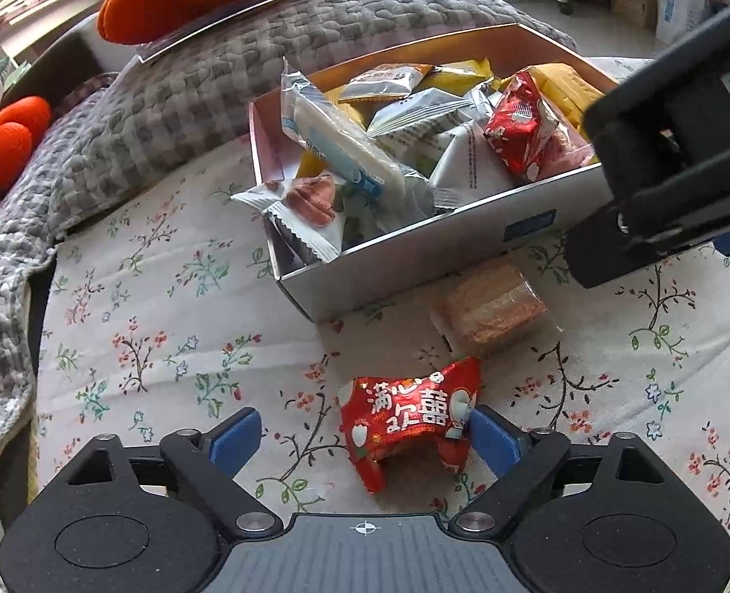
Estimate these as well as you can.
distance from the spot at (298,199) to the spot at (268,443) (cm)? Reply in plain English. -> They're about 11.8 centimetres apart.
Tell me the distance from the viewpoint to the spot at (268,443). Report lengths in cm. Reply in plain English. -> Around 17.3 centimetres.
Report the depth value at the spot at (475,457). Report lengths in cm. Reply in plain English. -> That's 14.9 centimetres.
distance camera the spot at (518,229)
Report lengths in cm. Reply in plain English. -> Its depth is about 17.6 centimetres.
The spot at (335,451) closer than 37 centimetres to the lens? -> Yes
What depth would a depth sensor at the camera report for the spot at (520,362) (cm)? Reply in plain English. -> It's about 16.4 centimetres away.
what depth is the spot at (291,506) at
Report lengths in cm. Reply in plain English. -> The camera is 15.5 centimetres from the spot at (291,506).
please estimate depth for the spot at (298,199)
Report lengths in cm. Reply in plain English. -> 16.6 centimetres from the camera.
